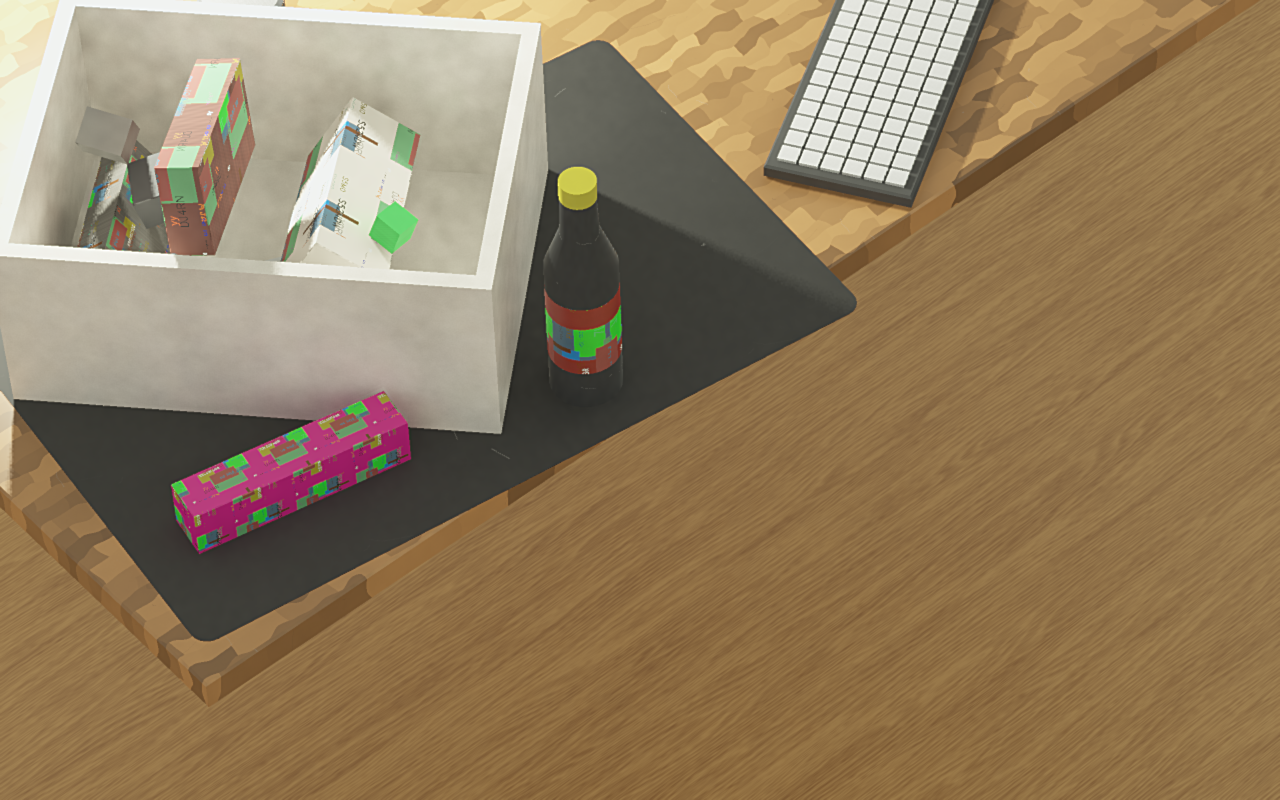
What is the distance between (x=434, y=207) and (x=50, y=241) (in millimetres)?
327

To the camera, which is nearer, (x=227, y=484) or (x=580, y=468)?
(x=227, y=484)

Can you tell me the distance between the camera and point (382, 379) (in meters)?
3.67

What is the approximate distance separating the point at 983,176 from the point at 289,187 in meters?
0.59

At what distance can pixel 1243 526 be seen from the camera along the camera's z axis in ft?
15.43

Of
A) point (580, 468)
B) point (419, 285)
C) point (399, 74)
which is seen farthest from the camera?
point (580, 468)

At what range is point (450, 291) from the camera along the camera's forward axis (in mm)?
3580

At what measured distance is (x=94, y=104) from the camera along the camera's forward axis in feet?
12.74

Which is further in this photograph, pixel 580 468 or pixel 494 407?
pixel 580 468

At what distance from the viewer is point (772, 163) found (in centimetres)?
387.7

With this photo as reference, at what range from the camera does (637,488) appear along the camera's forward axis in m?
4.75

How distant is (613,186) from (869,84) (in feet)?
0.79

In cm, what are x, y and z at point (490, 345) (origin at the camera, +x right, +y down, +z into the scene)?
(-11.8, -4.3, 362.2)

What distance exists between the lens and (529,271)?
3.82 m

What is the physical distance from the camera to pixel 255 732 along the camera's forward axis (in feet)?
14.94

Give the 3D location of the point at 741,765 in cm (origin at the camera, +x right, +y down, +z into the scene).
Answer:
(10.0, 35.9, 451.3)

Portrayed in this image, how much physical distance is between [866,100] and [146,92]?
2.004 feet
